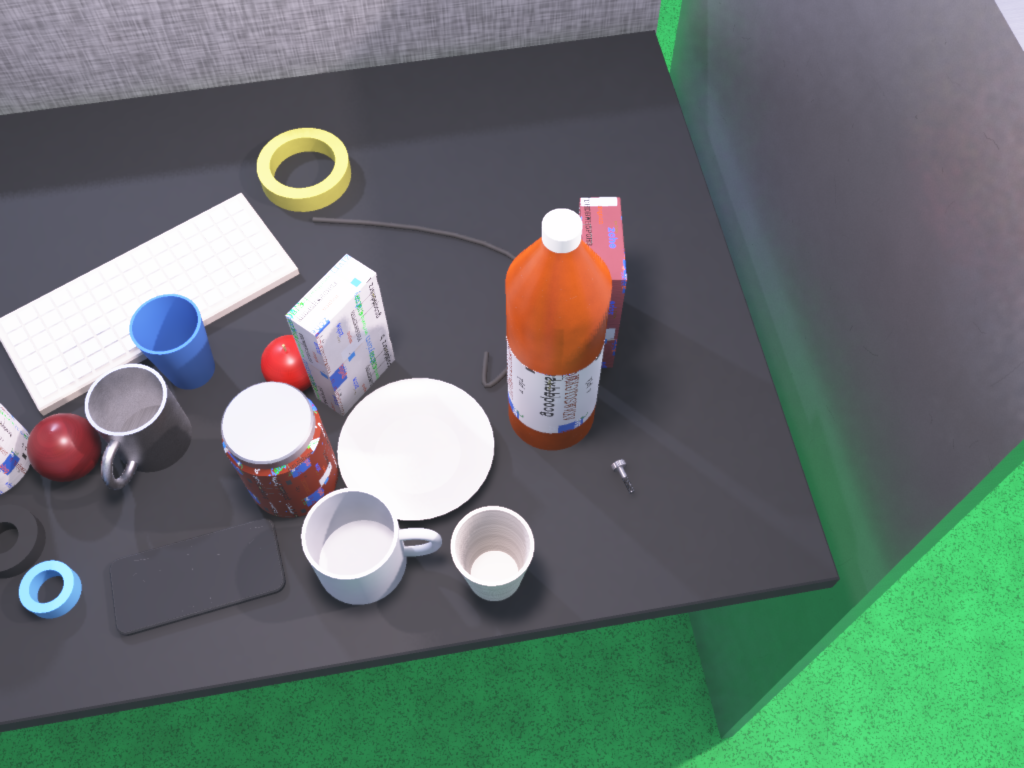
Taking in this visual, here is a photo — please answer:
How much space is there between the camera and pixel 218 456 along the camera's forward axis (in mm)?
1019

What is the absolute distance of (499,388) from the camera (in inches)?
41.49

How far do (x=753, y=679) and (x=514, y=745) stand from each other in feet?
1.527

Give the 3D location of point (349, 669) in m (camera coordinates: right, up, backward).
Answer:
(-0.150, -0.264, -0.937)

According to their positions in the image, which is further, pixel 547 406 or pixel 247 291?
pixel 247 291

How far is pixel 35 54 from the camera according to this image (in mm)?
1200

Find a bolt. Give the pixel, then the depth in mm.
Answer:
(620,469), 998 mm

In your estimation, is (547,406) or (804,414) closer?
(547,406)

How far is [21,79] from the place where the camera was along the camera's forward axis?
1.228 meters

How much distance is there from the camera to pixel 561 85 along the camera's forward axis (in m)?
1.257

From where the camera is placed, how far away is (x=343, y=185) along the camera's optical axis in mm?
1170

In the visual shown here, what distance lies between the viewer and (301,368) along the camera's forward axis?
1.013 meters

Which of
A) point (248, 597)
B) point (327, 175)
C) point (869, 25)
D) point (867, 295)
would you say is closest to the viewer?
point (869, 25)

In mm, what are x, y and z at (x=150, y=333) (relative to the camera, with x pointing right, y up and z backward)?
(-364, 51, -1021)

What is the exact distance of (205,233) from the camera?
113.1cm

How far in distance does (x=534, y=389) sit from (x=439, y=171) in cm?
39.2

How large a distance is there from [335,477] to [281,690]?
2.964 ft

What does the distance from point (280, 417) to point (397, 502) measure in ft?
0.499

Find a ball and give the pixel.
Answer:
(64, 447)
